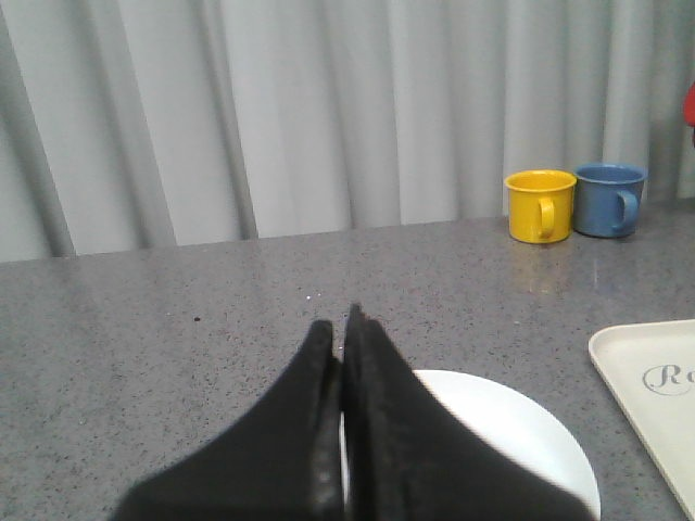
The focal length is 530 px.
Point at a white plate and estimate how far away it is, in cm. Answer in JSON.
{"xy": [497, 413], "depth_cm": 35.3}
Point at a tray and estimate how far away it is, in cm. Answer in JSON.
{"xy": [645, 360], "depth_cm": 39.5}
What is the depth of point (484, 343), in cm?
44.4
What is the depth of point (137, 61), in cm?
64.0
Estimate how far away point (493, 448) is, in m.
0.07
